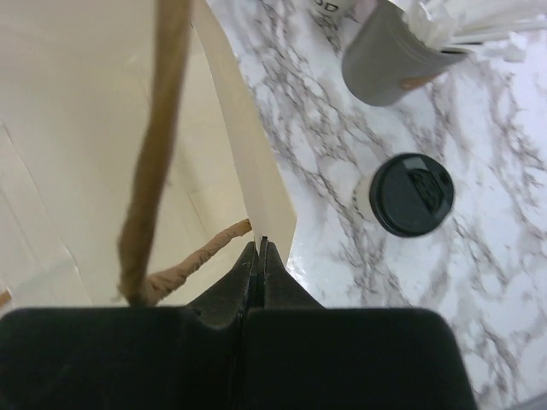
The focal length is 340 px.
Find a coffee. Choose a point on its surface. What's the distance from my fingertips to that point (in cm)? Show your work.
Where the fingertips would meet: pixel (262, 251), depth ≈ 14.9 cm
Coffee: pixel (412, 195), depth ≈ 34.3 cm
Ahead = object depth − fingertip depth = 34.3 − 14.9 = 19.4 cm
Right of the fingertips ≈ 14.6 cm
Down from the fingertips ≈ -3.2 cm
Straight-line distance = √(ahead² + right² + down²) = √(19.4² + 14.6² + (-3.2)²) = 24.5 cm
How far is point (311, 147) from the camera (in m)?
0.453
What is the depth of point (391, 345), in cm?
3.2
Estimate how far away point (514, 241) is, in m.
0.485
